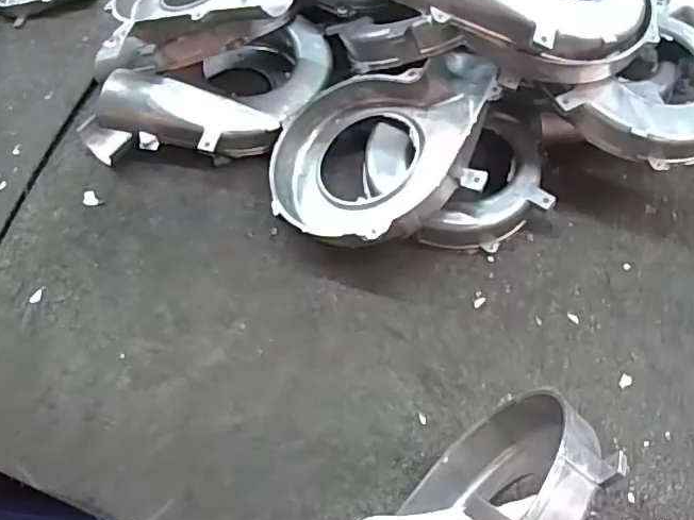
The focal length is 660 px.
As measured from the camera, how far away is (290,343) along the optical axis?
465 millimetres

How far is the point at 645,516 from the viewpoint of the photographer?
1.237 ft

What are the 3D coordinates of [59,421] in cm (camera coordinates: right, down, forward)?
(-22.3, 10.9, 45.5)

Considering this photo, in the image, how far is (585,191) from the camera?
510 mm

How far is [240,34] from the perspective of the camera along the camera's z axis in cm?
53.6

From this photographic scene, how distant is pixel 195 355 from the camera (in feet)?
1.548

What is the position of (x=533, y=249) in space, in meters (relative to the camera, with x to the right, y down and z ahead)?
(0.140, -0.009, 0.485)

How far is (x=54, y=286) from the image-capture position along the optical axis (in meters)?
0.524

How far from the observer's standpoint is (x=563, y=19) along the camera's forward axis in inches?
15.76

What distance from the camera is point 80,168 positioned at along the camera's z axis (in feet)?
1.926

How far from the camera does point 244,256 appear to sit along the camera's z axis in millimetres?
508
